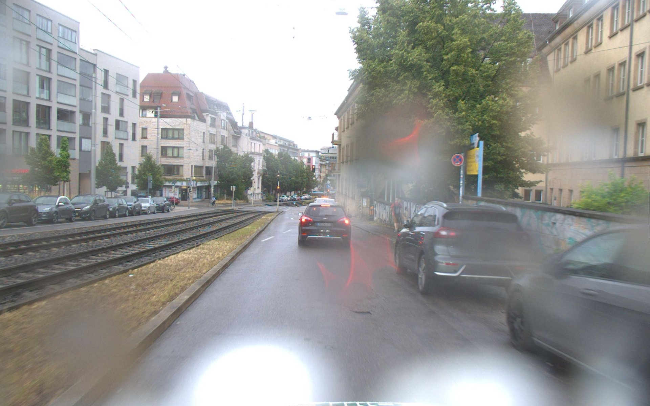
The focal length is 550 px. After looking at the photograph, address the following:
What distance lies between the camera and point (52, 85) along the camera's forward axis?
191 ft

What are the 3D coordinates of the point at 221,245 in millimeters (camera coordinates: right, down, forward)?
(-3143, 1263, 15773)

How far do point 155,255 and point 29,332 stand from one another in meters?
8.38

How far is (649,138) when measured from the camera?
2998 cm

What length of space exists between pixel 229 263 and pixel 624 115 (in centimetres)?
2978

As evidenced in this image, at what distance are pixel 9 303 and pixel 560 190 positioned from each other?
45.4m

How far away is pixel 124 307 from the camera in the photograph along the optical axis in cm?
704

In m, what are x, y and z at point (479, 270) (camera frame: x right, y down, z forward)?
(2.39, 1.08, 8.76)

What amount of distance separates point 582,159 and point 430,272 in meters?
35.2

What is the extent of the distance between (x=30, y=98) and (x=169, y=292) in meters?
55.4

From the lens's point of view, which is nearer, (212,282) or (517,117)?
(212,282)

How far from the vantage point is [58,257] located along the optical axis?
13.4 m

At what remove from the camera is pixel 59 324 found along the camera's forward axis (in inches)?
222

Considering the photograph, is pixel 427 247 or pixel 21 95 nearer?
pixel 427 247

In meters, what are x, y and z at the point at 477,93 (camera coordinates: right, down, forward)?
(7.04, -4.85, 26.08)

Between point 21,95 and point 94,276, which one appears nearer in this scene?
point 94,276

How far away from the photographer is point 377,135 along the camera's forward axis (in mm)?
24742

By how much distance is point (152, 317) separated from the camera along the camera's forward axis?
255 inches

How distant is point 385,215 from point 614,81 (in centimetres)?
1676

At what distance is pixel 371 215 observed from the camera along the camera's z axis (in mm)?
48387

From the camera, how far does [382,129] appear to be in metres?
24.4

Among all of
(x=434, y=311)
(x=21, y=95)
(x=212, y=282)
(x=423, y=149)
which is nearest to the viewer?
(x=434, y=311)

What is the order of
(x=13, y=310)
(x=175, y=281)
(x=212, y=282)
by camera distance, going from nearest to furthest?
(x=13, y=310)
(x=175, y=281)
(x=212, y=282)
